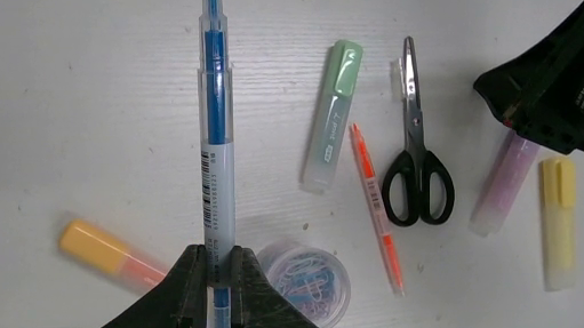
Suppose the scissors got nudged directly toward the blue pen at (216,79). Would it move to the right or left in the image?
left

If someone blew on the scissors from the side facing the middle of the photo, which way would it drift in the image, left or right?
right

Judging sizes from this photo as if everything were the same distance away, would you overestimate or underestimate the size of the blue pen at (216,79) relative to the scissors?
overestimate

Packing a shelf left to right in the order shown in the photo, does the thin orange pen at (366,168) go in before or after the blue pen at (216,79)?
after

